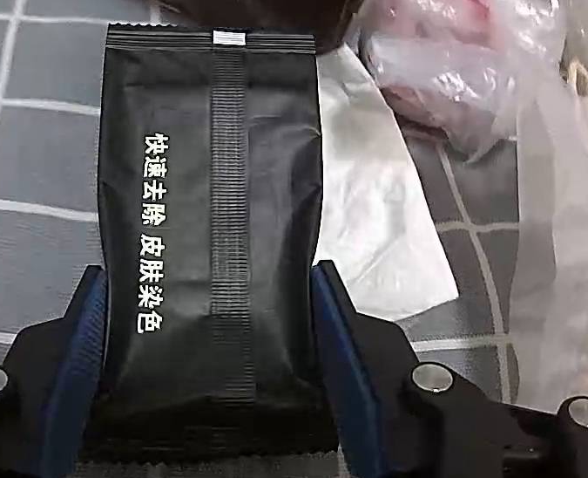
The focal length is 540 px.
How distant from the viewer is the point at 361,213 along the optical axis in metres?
0.150

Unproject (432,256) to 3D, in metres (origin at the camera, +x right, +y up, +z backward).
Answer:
(0.039, -0.006, -0.146)

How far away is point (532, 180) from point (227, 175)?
7.3 cm

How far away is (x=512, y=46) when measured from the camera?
0.137 metres

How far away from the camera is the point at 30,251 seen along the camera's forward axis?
5.02 inches

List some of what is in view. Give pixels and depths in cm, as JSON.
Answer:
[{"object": "black sachet", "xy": [212, 227], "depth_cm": 12.6}]

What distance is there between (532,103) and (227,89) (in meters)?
0.078

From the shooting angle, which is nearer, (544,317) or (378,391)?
(378,391)

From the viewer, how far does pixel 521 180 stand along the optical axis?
11.9 centimetres

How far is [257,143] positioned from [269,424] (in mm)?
68

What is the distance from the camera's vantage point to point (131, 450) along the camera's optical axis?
0.356ft

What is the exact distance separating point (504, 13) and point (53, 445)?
15.3cm

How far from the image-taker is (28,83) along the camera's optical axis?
147 mm

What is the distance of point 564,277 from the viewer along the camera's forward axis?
11.3 centimetres

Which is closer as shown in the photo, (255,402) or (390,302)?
(255,402)

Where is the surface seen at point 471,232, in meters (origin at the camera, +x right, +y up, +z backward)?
(0.056, 0.001, -0.162)

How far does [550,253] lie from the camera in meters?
0.112

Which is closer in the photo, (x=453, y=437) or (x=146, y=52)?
(x=453, y=437)
